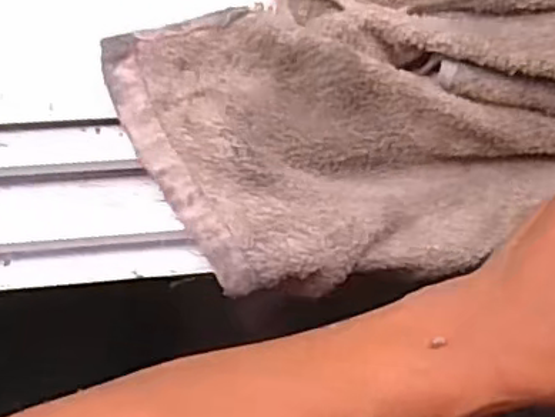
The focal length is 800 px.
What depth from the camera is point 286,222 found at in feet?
1.149

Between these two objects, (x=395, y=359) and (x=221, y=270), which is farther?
(x=221, y=270)

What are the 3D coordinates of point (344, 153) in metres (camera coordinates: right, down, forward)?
(0.031, -0.025, 0.365)

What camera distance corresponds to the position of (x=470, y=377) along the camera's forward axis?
0.970 feet

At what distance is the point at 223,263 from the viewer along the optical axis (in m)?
0.345

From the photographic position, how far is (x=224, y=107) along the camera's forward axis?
366 millimetres

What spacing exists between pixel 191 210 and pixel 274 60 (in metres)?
0.080

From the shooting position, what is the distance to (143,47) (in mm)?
384

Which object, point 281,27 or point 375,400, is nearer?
point 375,400

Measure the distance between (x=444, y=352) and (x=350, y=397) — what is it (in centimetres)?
4.0

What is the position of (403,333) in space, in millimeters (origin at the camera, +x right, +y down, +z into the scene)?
(49, 48, 305)

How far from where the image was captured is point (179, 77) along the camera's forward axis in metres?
0.381

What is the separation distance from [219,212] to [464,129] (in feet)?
0.382

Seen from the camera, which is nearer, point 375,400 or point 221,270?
point 375,400

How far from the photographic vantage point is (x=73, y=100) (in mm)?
386

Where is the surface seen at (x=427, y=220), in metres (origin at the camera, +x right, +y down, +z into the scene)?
(0.067, 0.005, 0.352)

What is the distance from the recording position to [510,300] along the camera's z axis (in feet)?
0.984

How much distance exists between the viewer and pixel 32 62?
1.269 feet

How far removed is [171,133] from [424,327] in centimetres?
14.4

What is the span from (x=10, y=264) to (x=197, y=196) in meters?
0.088

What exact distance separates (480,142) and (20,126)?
0.690ft
